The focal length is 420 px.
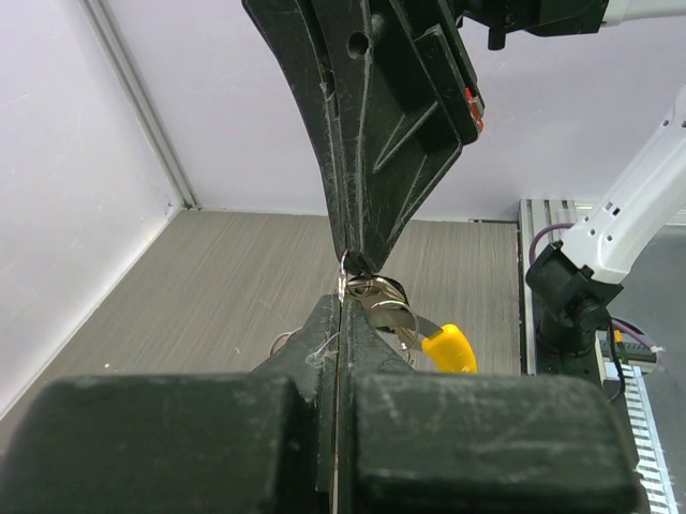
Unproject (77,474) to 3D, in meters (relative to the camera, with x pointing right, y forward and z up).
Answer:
(-0.019, 0.029, -0.015)

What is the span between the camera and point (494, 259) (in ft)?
2.222

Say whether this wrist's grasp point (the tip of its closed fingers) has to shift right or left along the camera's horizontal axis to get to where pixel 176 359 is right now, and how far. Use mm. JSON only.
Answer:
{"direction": "left", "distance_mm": 249}

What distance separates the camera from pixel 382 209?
6.17 inches

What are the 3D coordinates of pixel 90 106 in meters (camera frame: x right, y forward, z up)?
(-0.442, 0.726, 0.267)

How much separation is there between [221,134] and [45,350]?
49.3 centimetres

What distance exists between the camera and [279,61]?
16.5cm

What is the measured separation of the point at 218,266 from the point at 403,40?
67.8cm

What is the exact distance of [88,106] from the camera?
722 millimetres

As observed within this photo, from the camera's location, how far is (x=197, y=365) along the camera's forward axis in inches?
24.16

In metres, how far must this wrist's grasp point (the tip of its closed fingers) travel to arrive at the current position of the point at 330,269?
0.571

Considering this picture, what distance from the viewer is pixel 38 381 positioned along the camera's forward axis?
0.639 m

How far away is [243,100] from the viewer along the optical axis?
2.527ft

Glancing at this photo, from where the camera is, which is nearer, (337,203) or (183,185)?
(337,203)

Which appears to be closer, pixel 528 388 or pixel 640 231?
pixel 528 388

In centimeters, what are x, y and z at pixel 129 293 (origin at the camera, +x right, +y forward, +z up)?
(-38.8, 75.6, -6.4)

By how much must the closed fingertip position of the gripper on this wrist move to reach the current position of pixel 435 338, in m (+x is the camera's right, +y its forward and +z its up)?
(0.039, 0.018, -0.015)

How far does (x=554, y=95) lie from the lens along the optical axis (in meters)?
0.629

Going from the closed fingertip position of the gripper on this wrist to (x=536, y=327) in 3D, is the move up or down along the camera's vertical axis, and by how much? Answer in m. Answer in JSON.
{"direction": "down", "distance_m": 0.075}

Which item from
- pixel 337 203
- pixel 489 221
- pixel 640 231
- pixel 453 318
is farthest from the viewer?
pixel 489 221

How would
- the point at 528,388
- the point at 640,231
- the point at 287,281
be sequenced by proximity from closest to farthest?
the point at 528,388, the point at 640,231, the point at 287,281

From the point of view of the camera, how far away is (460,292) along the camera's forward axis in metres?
0.637

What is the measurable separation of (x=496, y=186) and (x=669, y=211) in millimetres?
375

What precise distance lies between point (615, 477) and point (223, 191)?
969 millimetres

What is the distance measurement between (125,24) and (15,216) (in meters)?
0.379

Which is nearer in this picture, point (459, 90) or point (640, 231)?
point (459, 90)

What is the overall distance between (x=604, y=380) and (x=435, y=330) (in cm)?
44.3
